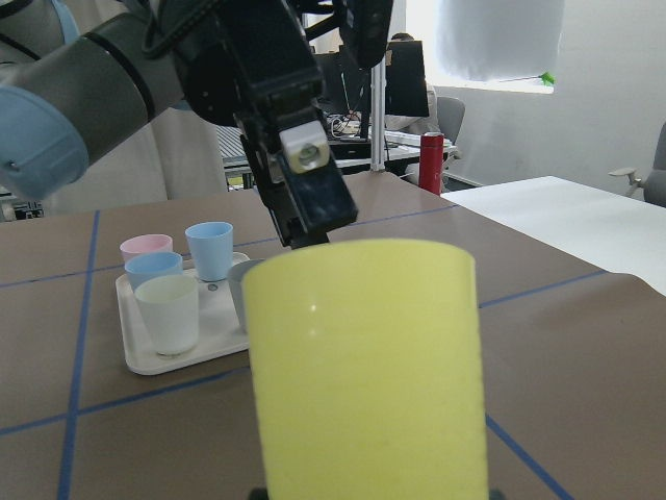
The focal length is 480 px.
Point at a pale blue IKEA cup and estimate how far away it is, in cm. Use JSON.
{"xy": [209, 239], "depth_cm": 76.9}
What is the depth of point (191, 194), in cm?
187.2
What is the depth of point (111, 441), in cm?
48.3
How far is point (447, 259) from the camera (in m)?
0.11
